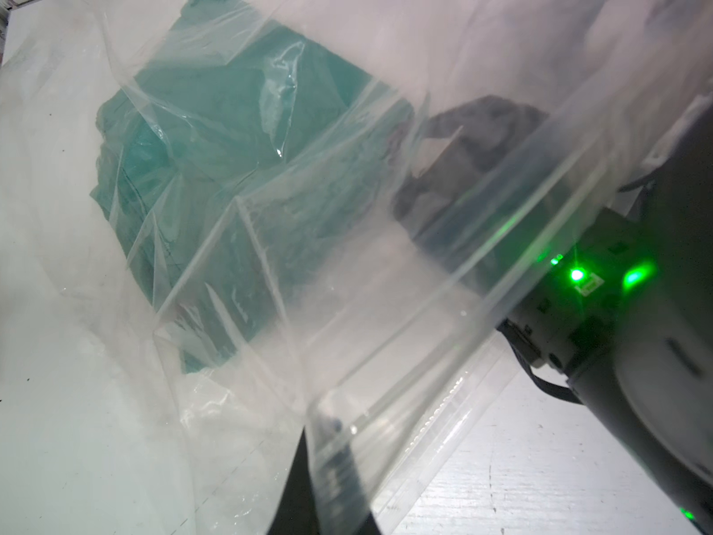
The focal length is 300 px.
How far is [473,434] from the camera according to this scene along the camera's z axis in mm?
224

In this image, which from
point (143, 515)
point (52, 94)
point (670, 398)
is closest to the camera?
point (670, 398)

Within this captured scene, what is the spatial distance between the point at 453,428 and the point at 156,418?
0.821 ft

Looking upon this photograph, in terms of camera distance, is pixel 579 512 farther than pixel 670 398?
Yes

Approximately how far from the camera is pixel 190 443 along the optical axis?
0.245 meters

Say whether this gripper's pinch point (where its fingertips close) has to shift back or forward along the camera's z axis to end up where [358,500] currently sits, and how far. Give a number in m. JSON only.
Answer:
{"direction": "back", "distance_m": 0.031}

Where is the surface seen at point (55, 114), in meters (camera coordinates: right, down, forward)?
(-0.379, -0.180, 0.335)

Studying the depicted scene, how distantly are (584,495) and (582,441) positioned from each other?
3.1 centimetres

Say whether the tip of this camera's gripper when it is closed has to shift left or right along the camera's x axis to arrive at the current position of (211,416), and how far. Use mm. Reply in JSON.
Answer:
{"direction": "left", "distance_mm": 115}

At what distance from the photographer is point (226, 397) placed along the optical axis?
9.75 inches

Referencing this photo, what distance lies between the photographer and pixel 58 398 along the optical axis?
10.57 inches

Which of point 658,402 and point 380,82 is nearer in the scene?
point 658,402

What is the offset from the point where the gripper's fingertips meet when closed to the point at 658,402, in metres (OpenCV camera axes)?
(0.097, -0.013, 0.002)

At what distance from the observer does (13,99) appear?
0.356 m

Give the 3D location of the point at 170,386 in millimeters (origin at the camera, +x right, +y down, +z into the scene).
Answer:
(-169, 101, 255)

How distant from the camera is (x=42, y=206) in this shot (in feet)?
1.026

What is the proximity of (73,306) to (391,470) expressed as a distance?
1.119ft

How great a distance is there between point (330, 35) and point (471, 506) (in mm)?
378

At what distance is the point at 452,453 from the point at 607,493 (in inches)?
3.64

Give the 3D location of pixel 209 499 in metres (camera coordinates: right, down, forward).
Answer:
(-0.121, 0.178, 0.235)

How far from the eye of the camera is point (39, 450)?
0.262 metres

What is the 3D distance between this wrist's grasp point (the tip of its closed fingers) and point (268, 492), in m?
0.189

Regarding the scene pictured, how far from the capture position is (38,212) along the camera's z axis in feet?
1.023

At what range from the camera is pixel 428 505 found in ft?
0.719

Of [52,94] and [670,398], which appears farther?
[52,94]

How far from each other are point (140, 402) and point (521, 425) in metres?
0.313

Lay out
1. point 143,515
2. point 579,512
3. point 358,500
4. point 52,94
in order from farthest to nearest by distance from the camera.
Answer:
point 52,94 → point 143,515 → point 579,512 → point 358,500
